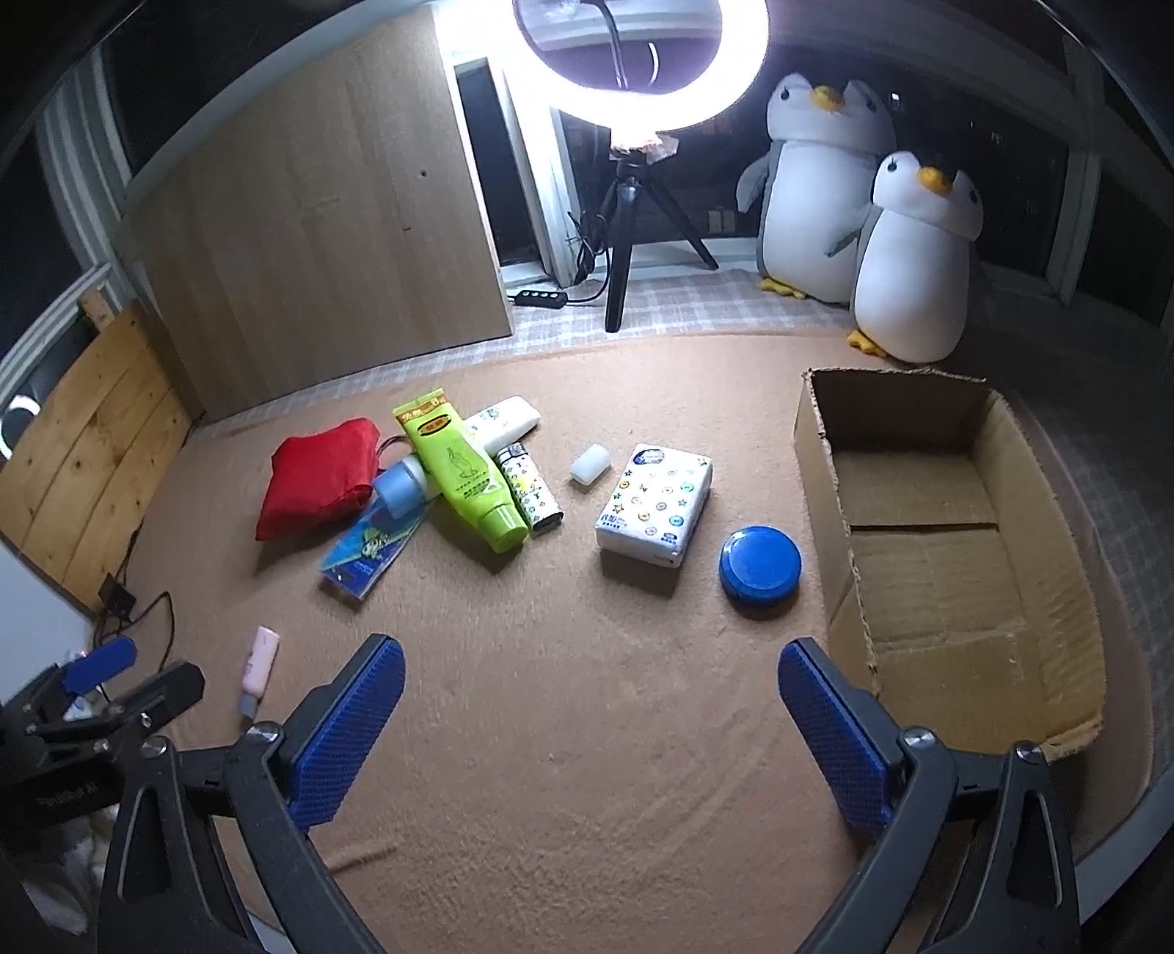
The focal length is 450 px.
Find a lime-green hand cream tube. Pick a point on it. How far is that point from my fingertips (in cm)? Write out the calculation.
Where the fingertips would meet: at (592, 634), depth: about 12.9 cm
Lime-green hand cream tube: at (470, 481), depth: about 30.9 cm
Ahead = object depth - fingertip depth = 30.9 - 12.9 = 18.0 cm
Right of the fingertips: about -8.4 cm
Down from the fingertips: about -5.6 cm
Straight-line distance = sqrt(ahead^2 + right^2 + down^2) = sqrt(18.0^2 + (-8.4)^2 + (-5.6)^2) = 20.6 cm
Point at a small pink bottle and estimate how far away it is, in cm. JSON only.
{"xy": [266, 641], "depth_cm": 27.3}
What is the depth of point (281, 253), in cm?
38.8
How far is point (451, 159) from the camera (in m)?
0.34
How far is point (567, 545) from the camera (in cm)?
29.9
